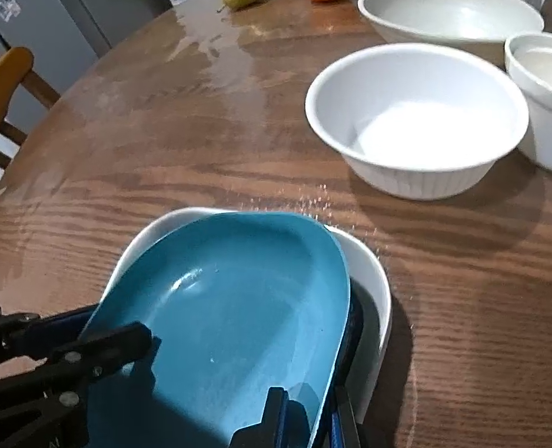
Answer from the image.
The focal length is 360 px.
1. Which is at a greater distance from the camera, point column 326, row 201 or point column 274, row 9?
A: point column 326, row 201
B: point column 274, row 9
B
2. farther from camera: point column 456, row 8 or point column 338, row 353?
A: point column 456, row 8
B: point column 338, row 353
A
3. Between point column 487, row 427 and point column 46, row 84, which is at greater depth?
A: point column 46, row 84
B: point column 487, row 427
A
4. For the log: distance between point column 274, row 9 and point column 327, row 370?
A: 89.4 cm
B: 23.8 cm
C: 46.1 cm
C
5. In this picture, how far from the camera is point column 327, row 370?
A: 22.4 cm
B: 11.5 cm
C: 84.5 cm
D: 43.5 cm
B
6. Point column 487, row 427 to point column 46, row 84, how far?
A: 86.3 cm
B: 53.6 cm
A
